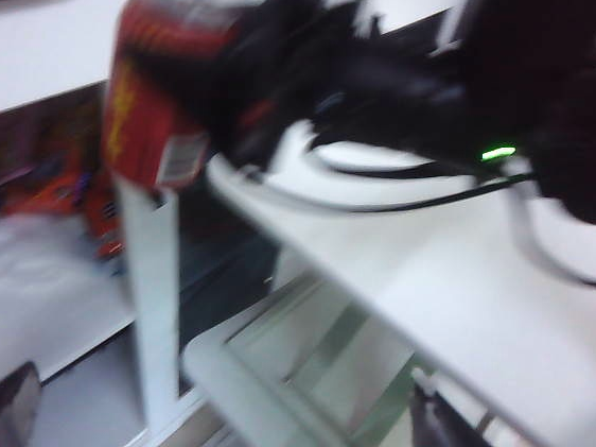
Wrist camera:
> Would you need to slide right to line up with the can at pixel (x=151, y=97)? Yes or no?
no
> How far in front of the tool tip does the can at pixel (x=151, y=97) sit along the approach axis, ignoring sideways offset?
about 165 millimeters
